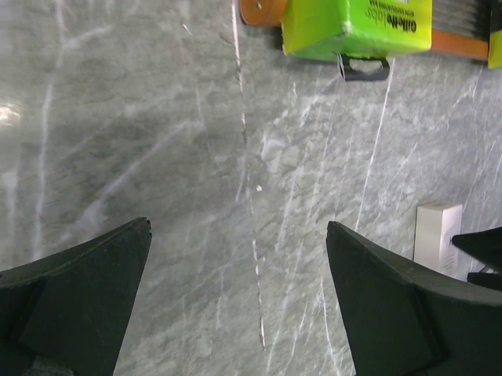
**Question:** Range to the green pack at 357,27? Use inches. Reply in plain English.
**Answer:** That's 6.8 inches.

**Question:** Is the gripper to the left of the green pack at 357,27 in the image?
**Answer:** yes

